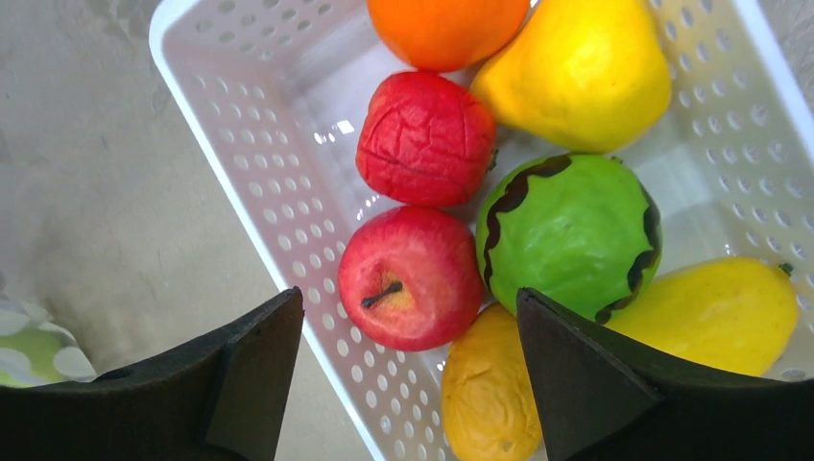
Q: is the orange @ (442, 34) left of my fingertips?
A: no
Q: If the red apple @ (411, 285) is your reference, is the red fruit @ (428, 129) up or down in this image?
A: up
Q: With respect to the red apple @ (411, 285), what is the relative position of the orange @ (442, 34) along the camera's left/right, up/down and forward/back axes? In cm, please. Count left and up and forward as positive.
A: (-1.3, +11.0, -1.6)
